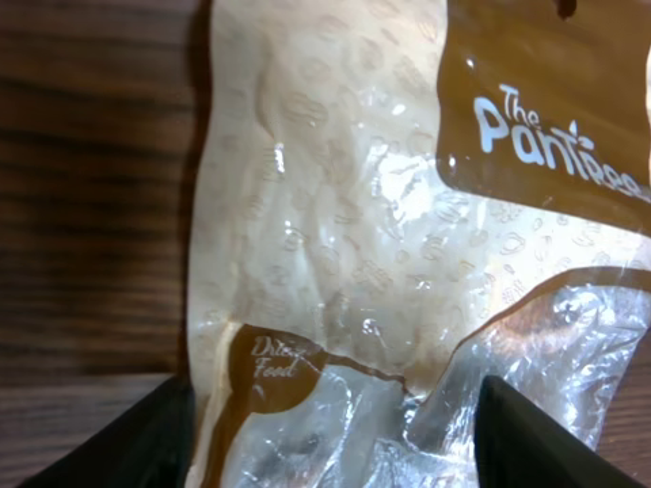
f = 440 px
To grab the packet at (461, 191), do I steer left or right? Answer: Easy: right.
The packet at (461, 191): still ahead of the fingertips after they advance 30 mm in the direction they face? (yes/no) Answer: No.
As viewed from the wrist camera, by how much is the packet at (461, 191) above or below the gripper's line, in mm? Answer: I'd say 43 mm up.
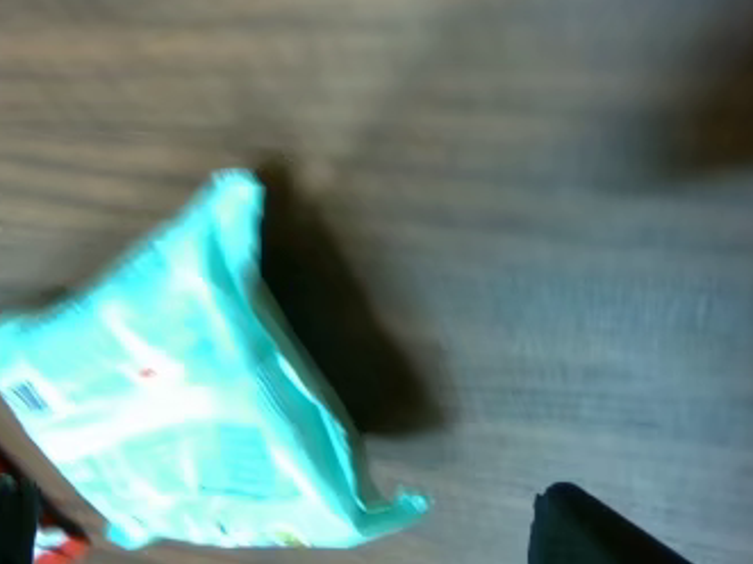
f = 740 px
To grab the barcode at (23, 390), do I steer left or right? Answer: Easy: left.
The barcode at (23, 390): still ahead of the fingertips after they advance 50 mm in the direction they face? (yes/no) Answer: Yes.
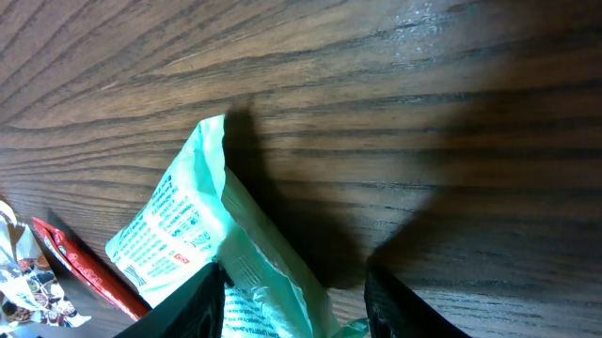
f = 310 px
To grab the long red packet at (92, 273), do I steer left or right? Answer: Easy: left.
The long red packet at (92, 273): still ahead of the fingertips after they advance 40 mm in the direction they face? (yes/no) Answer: Yes.
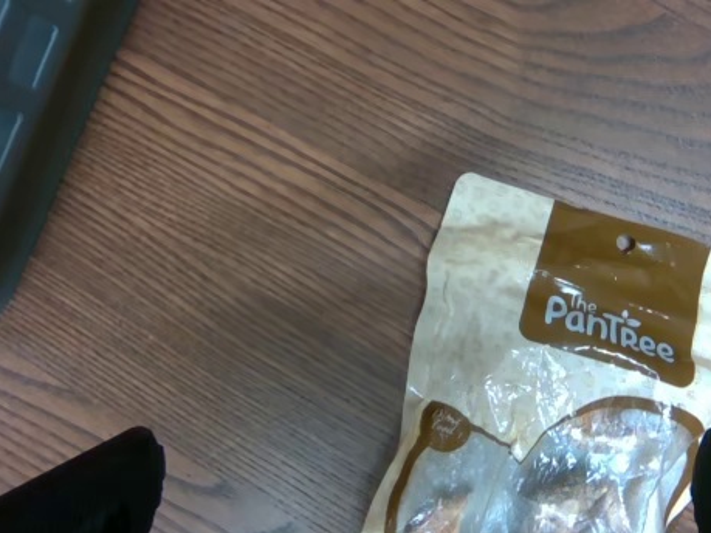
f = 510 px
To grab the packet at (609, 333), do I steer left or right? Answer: Easy: right.
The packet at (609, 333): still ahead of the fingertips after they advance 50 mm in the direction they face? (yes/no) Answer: Yes.
